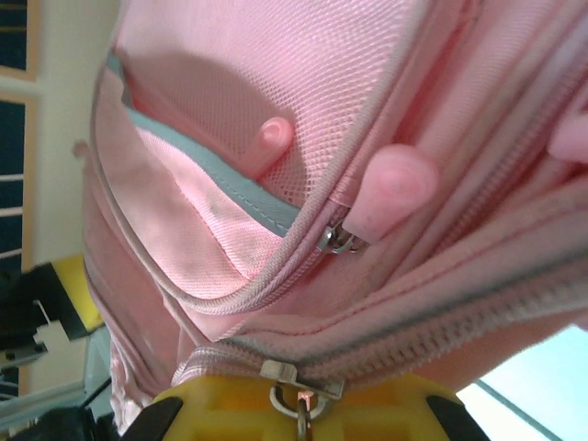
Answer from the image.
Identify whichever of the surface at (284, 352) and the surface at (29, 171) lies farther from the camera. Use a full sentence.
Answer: Given the surface at (284, 352) and the surface at (29, 171), the farther one from the lens is the surface at (29, 171).
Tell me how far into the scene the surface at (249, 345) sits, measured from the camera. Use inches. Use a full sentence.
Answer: The range from the camera to the surface at (249, 345) is 3.2 in.
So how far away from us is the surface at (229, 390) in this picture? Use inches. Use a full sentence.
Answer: Along the camera's viewing axis, the surface at (229, 390) is 2.8 in out.
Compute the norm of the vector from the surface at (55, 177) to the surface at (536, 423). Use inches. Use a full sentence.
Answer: The Euclidean distance from the surface at (55, 177) to the surface at (536, 423) measures 24.9 in.
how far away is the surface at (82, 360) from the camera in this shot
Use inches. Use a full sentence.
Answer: Along the camera's viewing axis, the surface at (82, 360) is 29.1 in out.
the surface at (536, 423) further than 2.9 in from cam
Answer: yes
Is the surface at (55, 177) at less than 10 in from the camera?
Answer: no
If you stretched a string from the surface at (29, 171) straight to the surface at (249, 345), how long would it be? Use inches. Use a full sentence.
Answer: The distance separating the surface at (29, 171) and the surface at (249, 345) is roughly 23.3 in.
